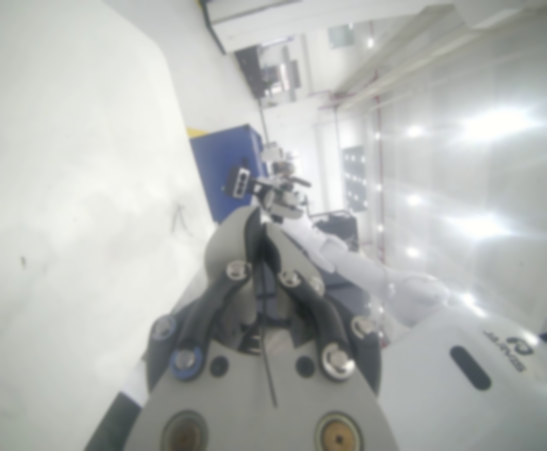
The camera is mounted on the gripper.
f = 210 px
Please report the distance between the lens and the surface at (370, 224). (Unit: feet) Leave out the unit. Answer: 21.7
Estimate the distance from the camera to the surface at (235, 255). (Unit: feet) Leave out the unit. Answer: 0.3
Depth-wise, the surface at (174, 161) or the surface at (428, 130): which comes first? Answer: surface at (174, 161)
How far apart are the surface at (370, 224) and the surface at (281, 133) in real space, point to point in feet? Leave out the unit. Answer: 13.5
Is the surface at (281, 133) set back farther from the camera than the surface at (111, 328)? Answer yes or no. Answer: yes
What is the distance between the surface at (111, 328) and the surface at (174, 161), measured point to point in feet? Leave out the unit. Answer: 1.3
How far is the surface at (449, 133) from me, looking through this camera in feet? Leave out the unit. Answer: 11.7
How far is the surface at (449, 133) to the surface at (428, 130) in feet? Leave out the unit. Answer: 1.6
